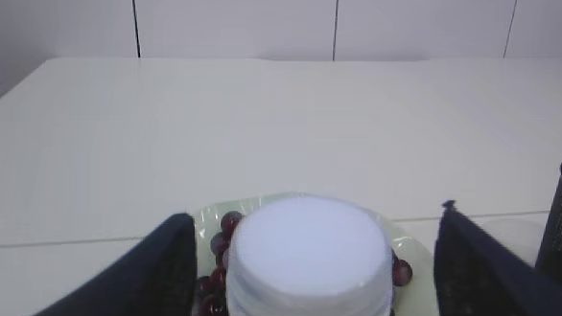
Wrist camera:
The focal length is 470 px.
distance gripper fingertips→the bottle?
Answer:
It's 18mm.
